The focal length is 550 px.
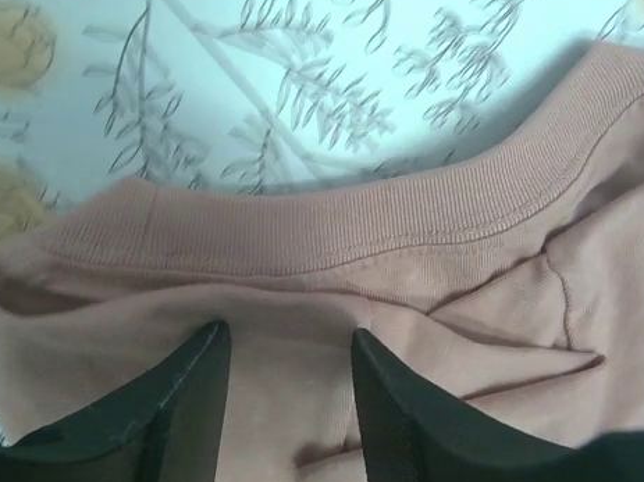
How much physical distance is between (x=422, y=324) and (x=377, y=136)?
0.174 ft

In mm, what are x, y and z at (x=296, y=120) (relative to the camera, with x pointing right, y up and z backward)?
(-6, 30, -139)

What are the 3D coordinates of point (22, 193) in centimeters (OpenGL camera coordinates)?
(-7.1, 1.1, -12.6)

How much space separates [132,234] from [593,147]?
0.12 m

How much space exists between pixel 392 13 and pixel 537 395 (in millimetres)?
118

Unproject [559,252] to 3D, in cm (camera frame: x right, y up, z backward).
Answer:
(6.8, -0.3, -15.9)

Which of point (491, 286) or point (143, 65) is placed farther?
point (491, 286)

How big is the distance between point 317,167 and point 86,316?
6.9 centimetres

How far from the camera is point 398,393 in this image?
94 mm

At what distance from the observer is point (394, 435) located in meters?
0.09

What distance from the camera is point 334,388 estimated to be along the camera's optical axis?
0.15 m

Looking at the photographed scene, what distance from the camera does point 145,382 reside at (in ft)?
0.32

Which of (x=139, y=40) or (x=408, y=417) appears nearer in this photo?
(x=408, y=417)

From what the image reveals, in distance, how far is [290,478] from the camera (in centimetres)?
15.9

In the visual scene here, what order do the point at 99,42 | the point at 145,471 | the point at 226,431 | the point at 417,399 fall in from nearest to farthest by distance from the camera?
the point at 145,471
the point at 417,399
the point at 99,42
the point at 226,431

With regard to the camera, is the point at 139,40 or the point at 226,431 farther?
the point at 226,431

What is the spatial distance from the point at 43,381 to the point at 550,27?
16.1 centimetres

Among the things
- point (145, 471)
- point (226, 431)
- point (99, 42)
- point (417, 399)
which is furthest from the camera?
point (226, 431)

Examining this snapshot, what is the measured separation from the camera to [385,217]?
0.474 ft

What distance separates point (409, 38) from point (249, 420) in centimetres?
11.1

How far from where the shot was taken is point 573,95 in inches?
6.06

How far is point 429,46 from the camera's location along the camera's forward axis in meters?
0.14

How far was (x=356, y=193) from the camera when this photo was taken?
0.14 metres
